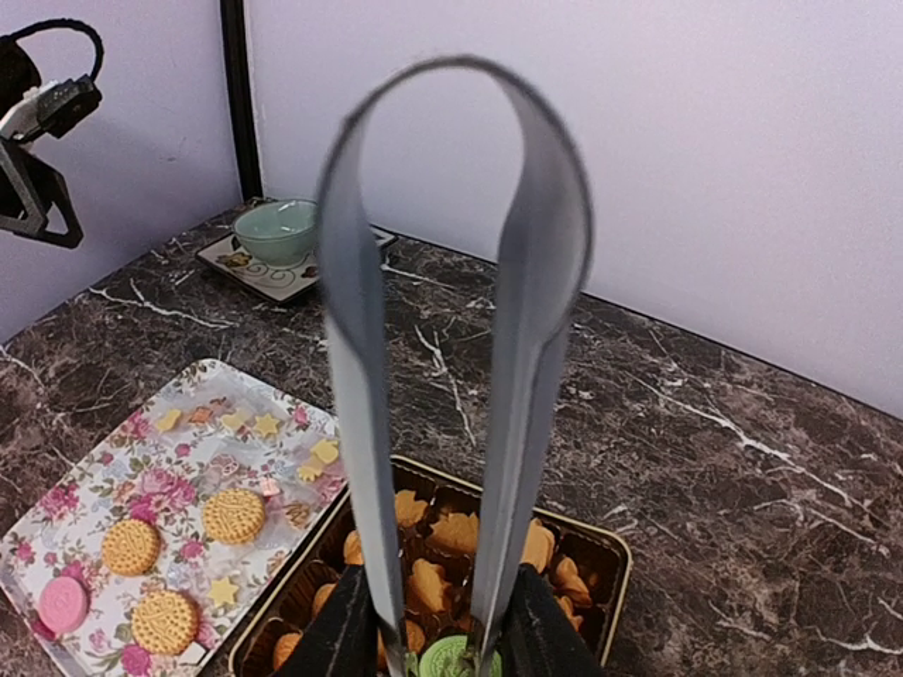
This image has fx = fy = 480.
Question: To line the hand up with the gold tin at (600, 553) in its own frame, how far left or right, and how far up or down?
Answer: 10.1 centimeters right and 15.2 centimeters down

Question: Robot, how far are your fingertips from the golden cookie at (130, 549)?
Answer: approx. 30.9 centimeters

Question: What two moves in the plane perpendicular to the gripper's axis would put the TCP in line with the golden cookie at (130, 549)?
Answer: 22.5 centimeters left and 17.1 centimeters down

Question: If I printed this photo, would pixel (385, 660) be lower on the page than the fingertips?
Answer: yes

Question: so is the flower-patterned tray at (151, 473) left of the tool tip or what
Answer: yes

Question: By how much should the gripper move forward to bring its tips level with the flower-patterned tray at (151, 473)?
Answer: approx. 20.2 centimeters

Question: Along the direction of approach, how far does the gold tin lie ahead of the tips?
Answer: approx. 12.7 centimeters

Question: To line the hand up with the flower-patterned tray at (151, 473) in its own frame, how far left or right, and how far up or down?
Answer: 24.2 centimeters left and 16.4 centimeters down

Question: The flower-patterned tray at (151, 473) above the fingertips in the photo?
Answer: yes

